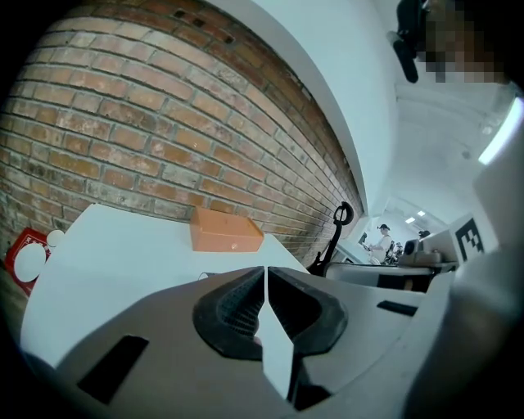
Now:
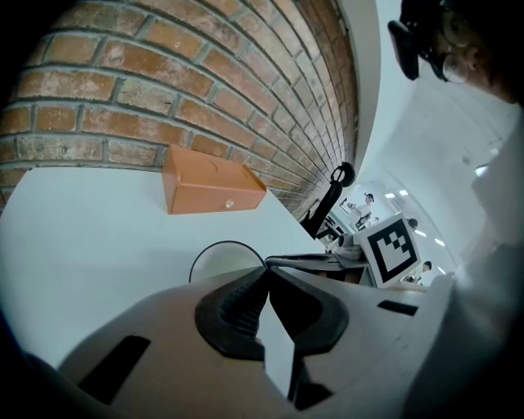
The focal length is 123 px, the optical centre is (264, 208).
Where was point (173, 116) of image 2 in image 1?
[198, 189]
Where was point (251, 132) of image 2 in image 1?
[251, 194]
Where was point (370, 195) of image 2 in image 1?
[384, 226]
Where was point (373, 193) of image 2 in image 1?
[389, 223]
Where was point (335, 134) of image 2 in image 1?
[327, 180]
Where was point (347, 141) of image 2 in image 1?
[343, 181]
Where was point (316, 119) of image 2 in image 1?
[304, 174]
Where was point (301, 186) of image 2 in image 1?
[307, 230]
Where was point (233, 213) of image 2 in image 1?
[239, 253]
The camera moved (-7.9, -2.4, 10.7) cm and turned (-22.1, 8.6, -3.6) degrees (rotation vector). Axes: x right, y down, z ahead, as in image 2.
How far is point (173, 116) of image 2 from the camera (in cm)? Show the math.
In image 1: (198, 189)
Lens distortion: too large to triangulate
Depth by eye ≈ 18.1 cm
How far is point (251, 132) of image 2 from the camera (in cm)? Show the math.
In image 1: (251, 194)
Lens distortion: too large to triangulate
Depth by eye ≈ 32.7 cm
